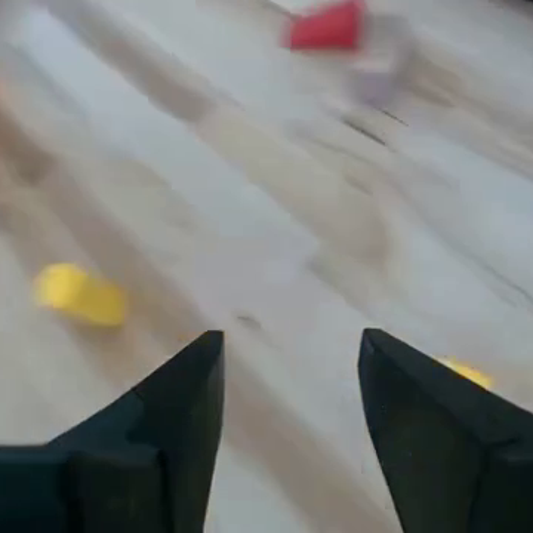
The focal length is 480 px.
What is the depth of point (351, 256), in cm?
31.5
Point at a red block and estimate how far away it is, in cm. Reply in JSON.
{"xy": [323, 30], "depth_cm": 36.1}
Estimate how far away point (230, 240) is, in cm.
34.5
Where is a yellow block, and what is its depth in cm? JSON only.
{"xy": [76, 293], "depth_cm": 30.0}
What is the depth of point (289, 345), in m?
0.307
